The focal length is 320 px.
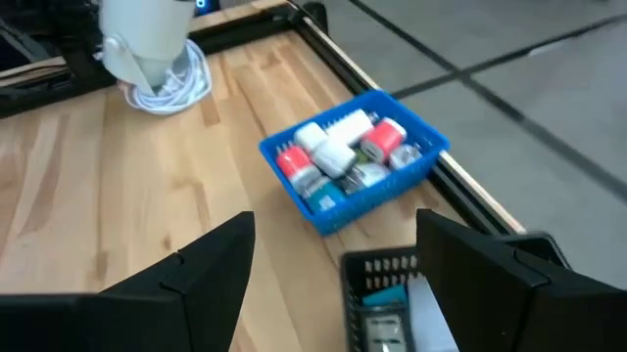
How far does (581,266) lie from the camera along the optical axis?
41.02 inches

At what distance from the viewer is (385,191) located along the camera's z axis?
0.296 metres

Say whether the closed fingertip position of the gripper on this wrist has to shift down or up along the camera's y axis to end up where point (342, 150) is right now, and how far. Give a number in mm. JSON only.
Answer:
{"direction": "up", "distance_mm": 40}

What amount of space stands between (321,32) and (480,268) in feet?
1.818

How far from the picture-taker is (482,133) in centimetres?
148.2

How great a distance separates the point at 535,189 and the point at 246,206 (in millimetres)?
1316

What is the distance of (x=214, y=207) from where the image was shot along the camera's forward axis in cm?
34.9

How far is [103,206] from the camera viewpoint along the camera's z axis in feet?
1.208

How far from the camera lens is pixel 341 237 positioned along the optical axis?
30.6 cm

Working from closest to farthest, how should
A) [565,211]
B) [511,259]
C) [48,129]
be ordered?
[511,259] → [48,129] → [565,211]

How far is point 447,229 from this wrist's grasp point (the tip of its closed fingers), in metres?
0.035

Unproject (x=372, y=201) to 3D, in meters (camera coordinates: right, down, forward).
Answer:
(0.057, 0.025, 0.300)

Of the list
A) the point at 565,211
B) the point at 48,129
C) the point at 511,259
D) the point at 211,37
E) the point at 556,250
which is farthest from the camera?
the point at 565,211

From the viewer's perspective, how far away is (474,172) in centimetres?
134.0

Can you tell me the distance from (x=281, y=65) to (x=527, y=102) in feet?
5.137

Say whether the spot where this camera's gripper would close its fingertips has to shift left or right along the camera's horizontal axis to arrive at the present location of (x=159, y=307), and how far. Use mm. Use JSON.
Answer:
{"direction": "left", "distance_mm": 36}

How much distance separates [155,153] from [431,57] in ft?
6.373

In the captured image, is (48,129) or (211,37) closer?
(48,129)

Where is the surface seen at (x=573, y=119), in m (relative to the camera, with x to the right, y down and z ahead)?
(1.223, -0.258, 1.479)

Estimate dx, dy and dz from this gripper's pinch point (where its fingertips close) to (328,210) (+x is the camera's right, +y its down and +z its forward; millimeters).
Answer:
(3, 11, 153)

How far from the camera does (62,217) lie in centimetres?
36.6

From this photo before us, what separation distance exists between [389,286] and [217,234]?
0.209m

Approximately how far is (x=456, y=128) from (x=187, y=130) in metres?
1.396

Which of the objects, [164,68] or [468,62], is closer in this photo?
[164,68]

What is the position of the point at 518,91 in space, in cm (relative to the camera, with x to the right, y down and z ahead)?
(108.0, -43.7, 165.6)

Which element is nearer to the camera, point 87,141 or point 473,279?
point 473,279

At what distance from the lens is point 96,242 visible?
1.104 ft
